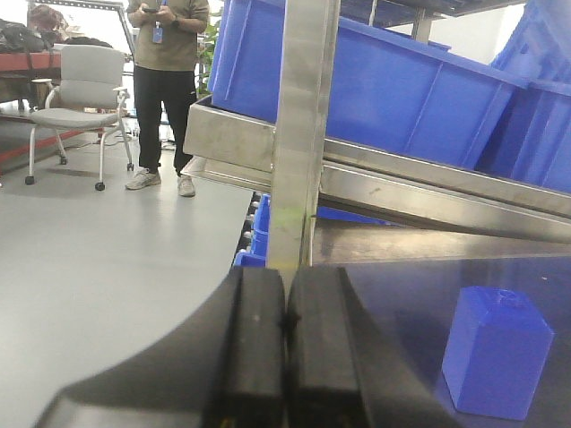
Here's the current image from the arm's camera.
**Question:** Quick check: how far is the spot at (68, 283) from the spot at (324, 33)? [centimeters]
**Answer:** About 165.0 cm.

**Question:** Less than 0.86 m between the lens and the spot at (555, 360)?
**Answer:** Yes

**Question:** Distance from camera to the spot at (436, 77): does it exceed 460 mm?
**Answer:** Yes

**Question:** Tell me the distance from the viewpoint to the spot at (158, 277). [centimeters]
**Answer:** It's roughly 190.0 cm from the lens.

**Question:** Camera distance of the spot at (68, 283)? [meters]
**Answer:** About 1.790 m.

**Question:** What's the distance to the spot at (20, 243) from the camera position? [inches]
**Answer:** The camera is 81.2 in from the spot at (20, 243).

